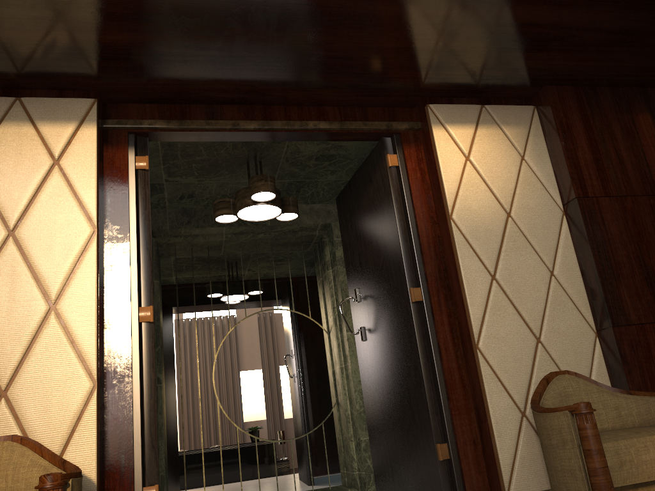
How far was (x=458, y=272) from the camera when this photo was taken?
252cm

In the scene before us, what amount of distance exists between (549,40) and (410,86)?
0.63 meters

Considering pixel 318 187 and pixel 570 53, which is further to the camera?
pixel 318 187

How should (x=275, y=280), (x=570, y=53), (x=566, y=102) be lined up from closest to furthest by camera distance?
1. (x=570, y=53)
2. (x=566, y=102)
3. (x=275, y=280)

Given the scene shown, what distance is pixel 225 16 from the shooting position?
209cm

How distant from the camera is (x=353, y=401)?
383 cm

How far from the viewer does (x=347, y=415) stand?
153 inches

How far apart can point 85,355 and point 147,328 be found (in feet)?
0.95

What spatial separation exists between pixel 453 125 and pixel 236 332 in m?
2.21

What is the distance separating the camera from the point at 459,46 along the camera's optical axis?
8.01 ft

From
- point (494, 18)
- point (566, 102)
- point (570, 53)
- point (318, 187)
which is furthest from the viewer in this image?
point (318, 187)

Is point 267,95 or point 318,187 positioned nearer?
point 267,95

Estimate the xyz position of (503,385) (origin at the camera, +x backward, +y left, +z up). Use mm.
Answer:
(-2366, -735, -583)

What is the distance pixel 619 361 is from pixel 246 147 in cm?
218

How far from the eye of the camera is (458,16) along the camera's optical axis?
225 cm

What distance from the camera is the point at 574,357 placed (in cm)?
247

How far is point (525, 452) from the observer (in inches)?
89.6

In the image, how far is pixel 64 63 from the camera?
7.32ft

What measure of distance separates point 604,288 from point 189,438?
8.98 feet

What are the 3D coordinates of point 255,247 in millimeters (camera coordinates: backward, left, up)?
(-4332, 550, -17)

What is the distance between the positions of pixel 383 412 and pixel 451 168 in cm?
127

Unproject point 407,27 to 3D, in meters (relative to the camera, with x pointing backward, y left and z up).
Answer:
(-2.28, -0.32, 0.88)

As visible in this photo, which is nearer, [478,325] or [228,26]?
[228,26]
